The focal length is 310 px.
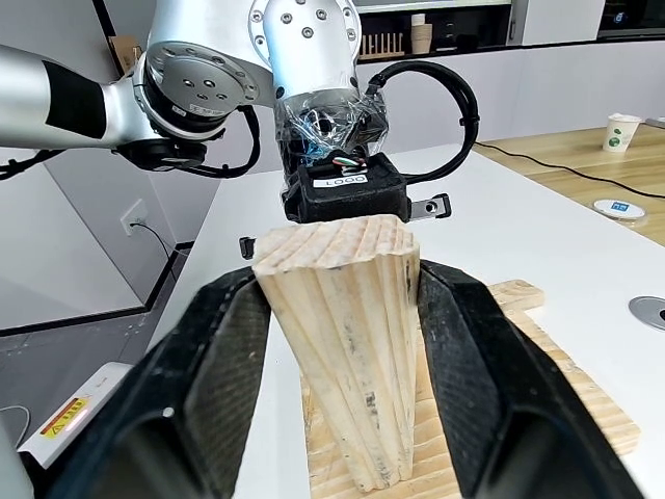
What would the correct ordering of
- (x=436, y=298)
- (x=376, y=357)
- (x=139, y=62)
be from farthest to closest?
(x=139, y=62), (x=376, y=357), (x=436, y=298)

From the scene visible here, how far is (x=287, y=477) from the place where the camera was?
236mm

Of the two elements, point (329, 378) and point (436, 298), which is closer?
point (436, 298)

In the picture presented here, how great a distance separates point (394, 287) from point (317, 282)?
23 millimetres

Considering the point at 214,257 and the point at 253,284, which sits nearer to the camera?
the point at 253,284

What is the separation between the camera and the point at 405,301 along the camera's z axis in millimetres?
96

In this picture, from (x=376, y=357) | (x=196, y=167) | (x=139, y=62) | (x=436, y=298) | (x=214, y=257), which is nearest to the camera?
(x=436, y=298)

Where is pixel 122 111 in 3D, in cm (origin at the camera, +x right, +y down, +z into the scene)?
(-17.6, -12.0, 25.6)

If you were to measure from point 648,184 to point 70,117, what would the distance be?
88.7 cm

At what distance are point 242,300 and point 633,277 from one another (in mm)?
496

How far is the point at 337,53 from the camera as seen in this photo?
172 mm

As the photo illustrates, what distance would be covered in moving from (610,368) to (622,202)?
1.369 feet

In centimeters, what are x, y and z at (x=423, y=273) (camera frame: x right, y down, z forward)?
(2.5, 0.4, 9.2)

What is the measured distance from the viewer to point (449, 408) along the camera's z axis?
7.1cm

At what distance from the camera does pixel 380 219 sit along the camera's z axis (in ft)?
0.355

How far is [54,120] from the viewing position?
223 millimetres

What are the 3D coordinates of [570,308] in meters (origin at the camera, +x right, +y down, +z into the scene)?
(0.262, 0.055, 0.356)

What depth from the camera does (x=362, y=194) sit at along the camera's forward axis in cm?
14.3

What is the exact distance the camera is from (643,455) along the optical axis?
0.223 meters

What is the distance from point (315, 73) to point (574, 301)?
1.228ft

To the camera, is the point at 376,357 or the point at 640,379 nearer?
the point at 376,357

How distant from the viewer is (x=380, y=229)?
0.330ft
